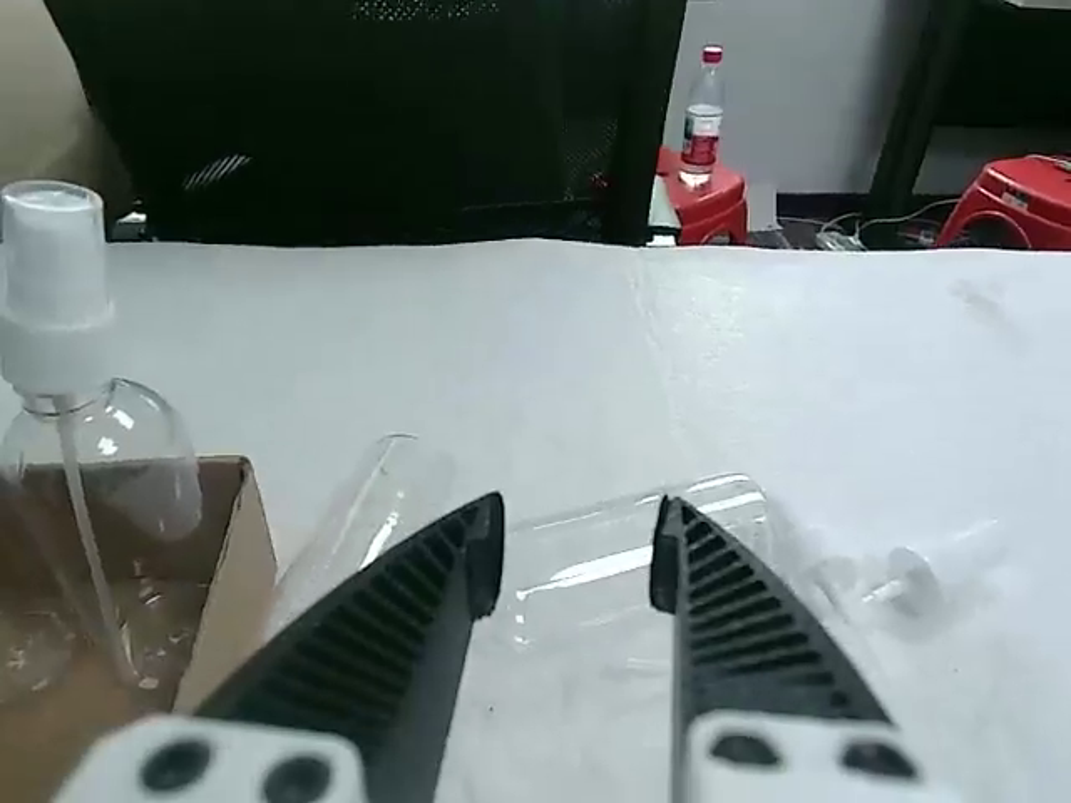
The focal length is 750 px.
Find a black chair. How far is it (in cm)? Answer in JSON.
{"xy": [368, 99], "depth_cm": 52.3}
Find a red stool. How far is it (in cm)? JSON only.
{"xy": [718, 179], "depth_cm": 127.2}
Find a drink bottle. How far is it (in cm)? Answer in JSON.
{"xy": [705, 111], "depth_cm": 116.9}
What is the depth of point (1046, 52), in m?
1.533
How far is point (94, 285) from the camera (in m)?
0.169
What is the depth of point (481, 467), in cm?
30.1
